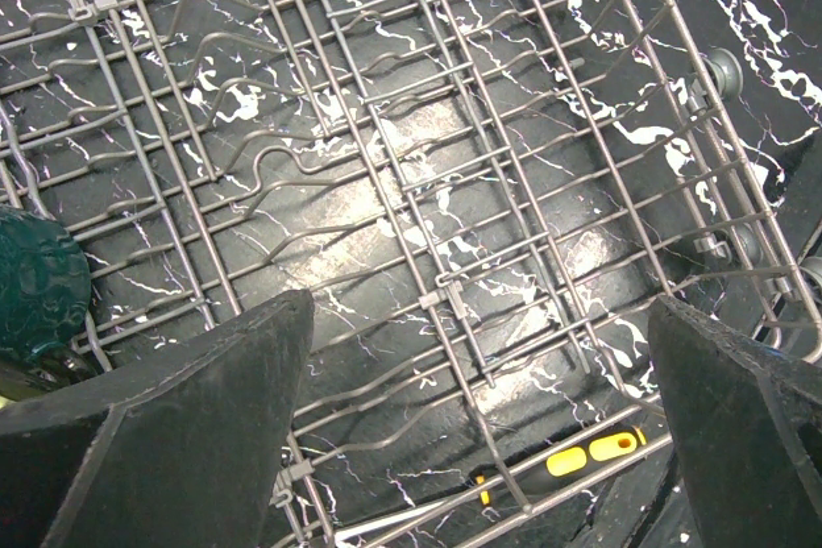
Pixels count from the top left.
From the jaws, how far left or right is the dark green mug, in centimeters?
left 19.7 cm
